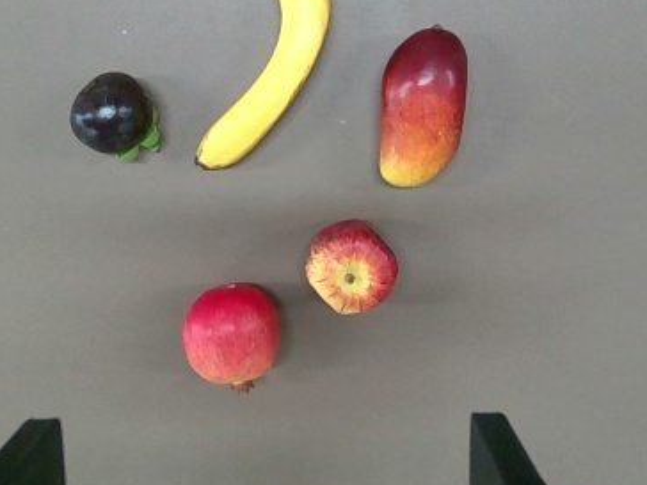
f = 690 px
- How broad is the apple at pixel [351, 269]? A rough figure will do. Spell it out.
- seven centimetres
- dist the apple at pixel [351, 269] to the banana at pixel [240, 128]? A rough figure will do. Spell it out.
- thirteen centimetres
